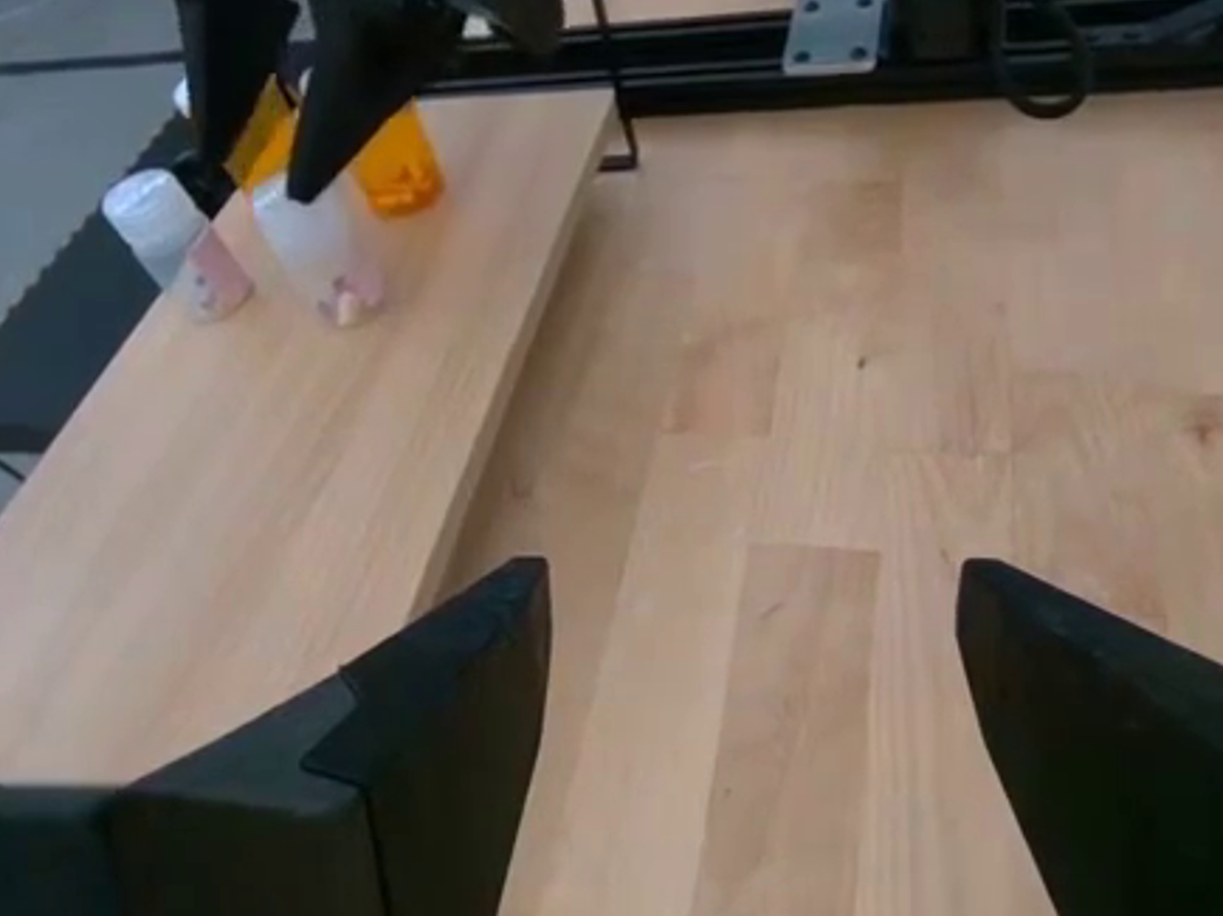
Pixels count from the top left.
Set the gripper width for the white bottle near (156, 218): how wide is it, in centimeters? 3.2 cm
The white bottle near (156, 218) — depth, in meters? 0.374 m
